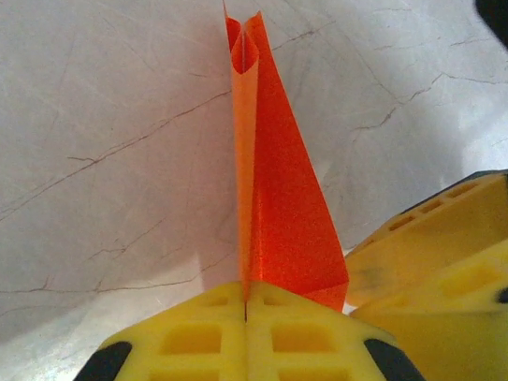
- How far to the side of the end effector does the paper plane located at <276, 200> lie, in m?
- right 0.01 metres
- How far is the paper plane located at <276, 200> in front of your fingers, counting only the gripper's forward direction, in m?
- around 0.03 metres
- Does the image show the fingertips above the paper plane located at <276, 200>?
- no
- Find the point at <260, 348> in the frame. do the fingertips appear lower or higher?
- higher
